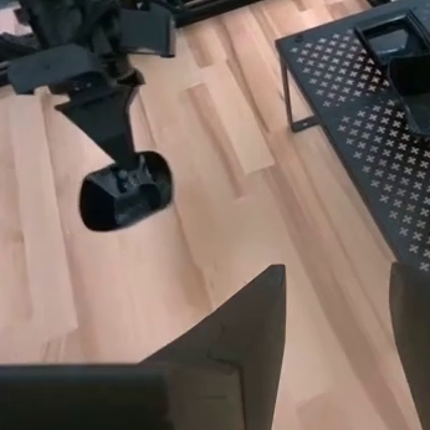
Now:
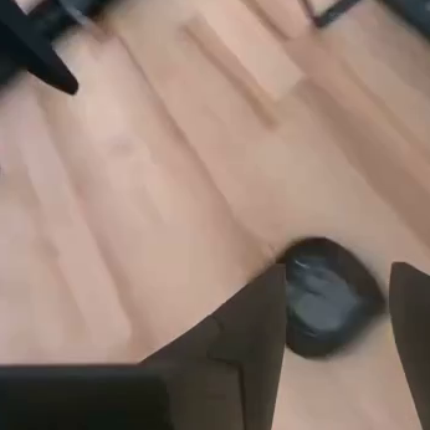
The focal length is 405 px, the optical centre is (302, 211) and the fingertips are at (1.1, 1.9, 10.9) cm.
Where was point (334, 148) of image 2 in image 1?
[281, 224]
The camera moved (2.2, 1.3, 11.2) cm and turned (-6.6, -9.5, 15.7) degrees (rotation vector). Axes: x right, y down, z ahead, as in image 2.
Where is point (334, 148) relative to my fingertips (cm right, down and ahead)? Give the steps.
Same point in image 1: (281, 224)
Lens distortion: small
With the camera's turn undone = (281, 224) rotated by (6.6, 9.5, -15.7) degrees = (346, 174)
Shift in y = 174 - 148 = 26 px
Pixels from centre = 174 - 211 = -37 px
Depth = (focal length * move down - pixels from centre * move ahead) / shift = (405 * 1.3 - (-37) * 11.2) / 26 = (526.5 - (-414.4)) / 26 = 940.9 / 26 = 36.2 cm
Right of the camera = (x - centre x) * depth / focal length = (334 - 302) * 36.2 / 405 = 2.9 cm
Down from the camera = (y - centre y) * depth / focal length = (148 - 211) * 36.2 / 405 = -5.6 cm
From the fingertips = (right, down, depth) - fingertips = (2.9, -5.6, 36.2) - (1.1, 1.9, 10.9) = (1.8, -7.5, 25.3) cm
If I closed now, would that point be between the fingertips? no
